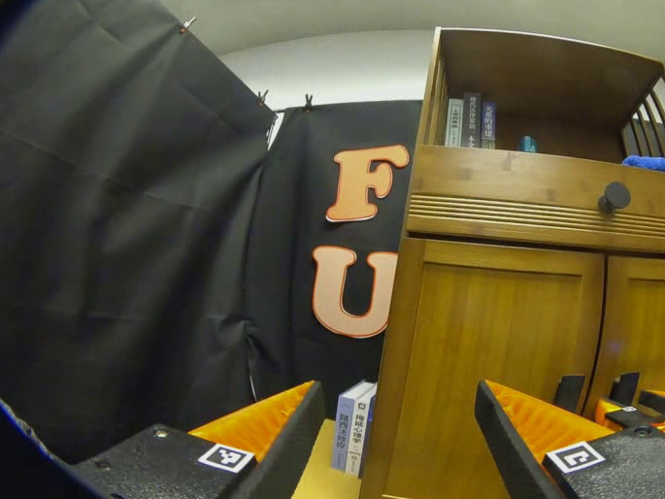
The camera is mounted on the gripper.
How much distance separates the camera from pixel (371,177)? About 993 mm.
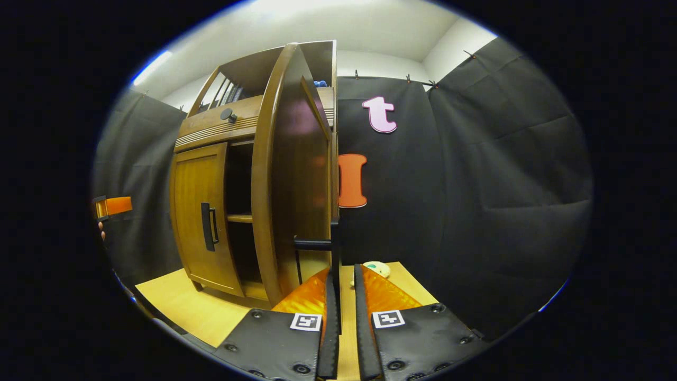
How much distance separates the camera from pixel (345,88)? About 342 mm.
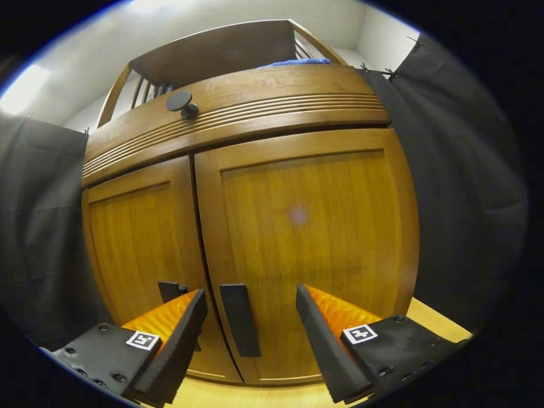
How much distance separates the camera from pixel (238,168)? About 230 mm.
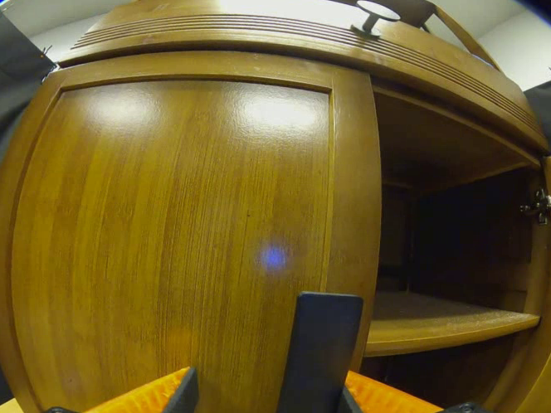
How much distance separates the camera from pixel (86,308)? About 119 mm.
